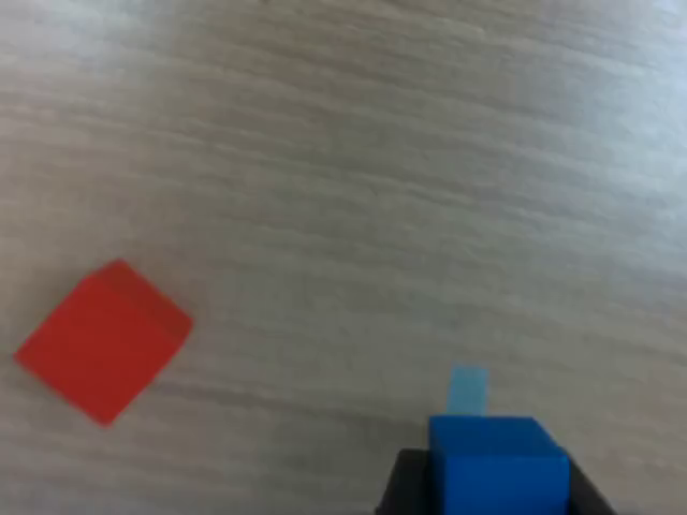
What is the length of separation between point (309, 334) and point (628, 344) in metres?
0.088

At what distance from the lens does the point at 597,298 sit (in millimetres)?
179

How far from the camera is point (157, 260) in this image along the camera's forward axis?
16.6 centimetres

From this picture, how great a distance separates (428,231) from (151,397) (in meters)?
0.084

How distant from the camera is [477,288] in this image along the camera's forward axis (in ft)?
0.574

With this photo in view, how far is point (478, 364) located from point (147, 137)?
10.4 centimetres

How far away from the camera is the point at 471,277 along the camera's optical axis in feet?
0.572

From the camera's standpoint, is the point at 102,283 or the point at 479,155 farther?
the point at 479,155

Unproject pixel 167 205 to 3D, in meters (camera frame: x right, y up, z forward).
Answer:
(-0.043, 0.013, 0.164)

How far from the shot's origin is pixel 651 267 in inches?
7.05

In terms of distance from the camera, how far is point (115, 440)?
172 millimetres

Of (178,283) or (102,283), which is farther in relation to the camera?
(178,283)

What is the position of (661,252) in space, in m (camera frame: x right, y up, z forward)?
(0.086, 0.002, 0.179)

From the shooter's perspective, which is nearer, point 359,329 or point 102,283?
point 102,283

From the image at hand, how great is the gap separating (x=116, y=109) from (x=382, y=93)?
6.5cm

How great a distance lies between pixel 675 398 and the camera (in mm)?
186

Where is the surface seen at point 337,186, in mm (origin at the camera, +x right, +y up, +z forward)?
(-1, 19, 167)

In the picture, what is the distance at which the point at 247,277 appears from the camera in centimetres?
16.9

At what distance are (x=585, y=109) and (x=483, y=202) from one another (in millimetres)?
35

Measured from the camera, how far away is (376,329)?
174mm

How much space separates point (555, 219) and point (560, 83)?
0.115 ft
